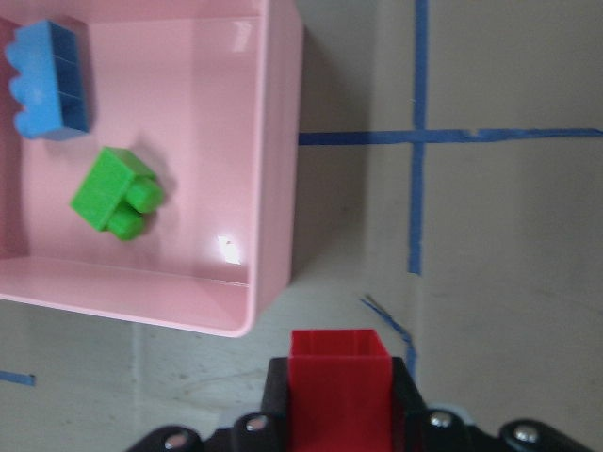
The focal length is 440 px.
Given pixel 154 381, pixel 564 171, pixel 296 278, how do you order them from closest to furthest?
pixel 564 171 < pixel 296 278 < pixel 154 381

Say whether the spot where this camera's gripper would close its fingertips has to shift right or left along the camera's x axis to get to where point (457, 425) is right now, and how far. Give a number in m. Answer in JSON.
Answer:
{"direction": "right", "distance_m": 0.027}

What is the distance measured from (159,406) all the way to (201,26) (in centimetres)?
33.9

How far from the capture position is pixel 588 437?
310mm

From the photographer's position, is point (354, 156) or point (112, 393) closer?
point (354, 156)

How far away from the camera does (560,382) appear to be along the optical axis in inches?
12.32

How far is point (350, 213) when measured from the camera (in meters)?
0.347

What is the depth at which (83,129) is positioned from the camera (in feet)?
1.302

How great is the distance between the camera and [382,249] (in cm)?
34.2

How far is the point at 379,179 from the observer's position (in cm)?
34.0

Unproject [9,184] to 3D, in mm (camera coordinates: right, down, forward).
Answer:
(-291, -42, 432)

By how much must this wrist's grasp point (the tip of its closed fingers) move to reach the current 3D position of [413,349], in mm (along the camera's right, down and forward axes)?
(73, 38, 179)

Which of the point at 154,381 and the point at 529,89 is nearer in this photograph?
the point at 529,89

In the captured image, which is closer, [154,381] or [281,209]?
[281,209]

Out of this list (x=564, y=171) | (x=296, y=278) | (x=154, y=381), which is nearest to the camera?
(x=564, y=171)

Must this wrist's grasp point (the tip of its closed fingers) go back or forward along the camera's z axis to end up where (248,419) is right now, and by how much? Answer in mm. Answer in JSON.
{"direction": "back", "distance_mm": 47}

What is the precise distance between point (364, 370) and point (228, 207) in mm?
255

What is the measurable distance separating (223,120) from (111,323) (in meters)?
0.218

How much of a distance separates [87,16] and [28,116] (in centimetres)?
10.2

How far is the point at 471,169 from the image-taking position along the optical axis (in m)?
0.322

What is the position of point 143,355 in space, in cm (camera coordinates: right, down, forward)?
(-14.8, 12.0, 40.5)

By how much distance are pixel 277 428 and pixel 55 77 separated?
0.375 meters

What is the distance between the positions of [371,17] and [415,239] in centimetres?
17.3

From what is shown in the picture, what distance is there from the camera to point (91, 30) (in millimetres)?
397

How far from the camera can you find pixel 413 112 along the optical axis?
1.083ft

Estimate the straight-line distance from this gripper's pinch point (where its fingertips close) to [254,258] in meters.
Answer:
0.110

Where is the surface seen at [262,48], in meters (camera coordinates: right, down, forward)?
(-0.023, -0.099, 0.244)
